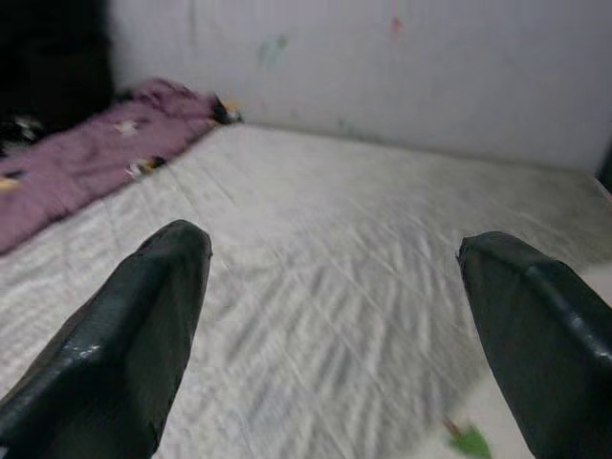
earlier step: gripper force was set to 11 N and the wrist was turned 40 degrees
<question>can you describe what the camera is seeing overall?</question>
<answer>two dark, shiny gripper fingers frame a pale, wrinkled quilted surface with a plain light wall behind it. a purplish patterned cloth lies off to the left, next to something black. there's also a bit of green near the bottom right, and the view is rather dim and blurry.</answer>
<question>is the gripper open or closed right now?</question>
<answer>it's open</answer>
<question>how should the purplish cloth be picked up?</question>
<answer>pinch a fold and lift gently</answer>
<question>I'm trying to tell which is farther from the camera, the small green scrap at x=469, y=443 or the surface at x=141, y=221.</question>
<answer>the surface at x=141, y=221</answer>
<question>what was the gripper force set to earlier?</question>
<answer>11 N</answer>
